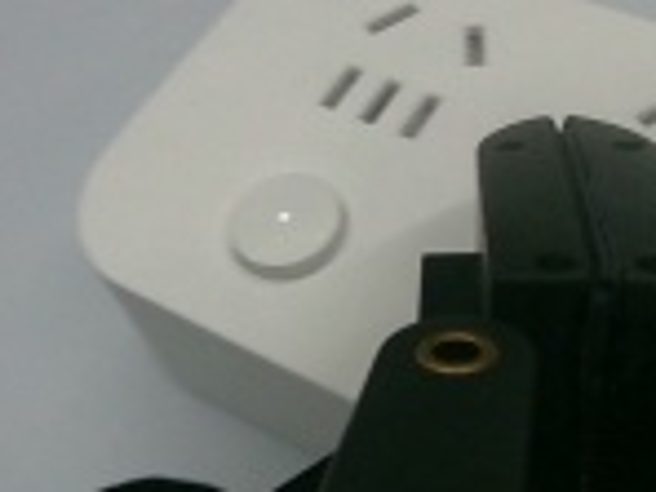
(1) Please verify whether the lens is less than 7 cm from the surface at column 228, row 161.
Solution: Nope
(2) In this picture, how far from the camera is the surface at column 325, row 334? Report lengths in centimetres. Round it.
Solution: Approximately 12 cm
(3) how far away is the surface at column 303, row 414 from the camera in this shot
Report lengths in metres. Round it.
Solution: Approximately 0.13 m
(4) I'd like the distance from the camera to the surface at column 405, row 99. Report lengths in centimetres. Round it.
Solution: Approximately 13 cm
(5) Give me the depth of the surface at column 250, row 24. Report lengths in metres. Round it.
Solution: Approximately 0.15 m
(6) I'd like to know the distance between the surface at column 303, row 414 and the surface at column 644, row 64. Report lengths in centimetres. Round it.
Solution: Approximately 7 cm
